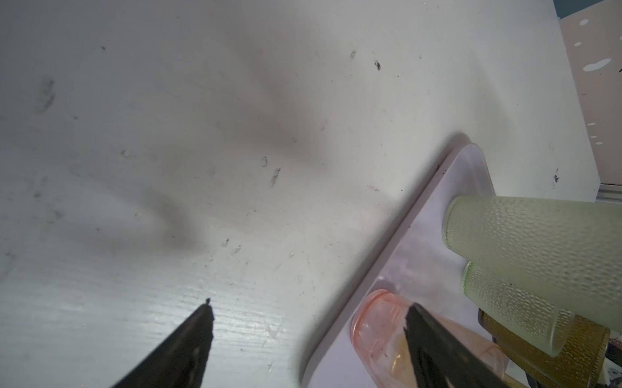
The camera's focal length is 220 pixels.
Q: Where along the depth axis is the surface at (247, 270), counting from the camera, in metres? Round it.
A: 0.13
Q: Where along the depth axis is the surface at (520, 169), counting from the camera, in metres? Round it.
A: 0.32
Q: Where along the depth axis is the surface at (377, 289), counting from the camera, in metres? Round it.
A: 0.19
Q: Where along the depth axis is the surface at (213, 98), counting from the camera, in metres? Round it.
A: 0.11
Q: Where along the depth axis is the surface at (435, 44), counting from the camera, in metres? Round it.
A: 0.19
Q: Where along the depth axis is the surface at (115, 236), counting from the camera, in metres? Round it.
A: 0.10
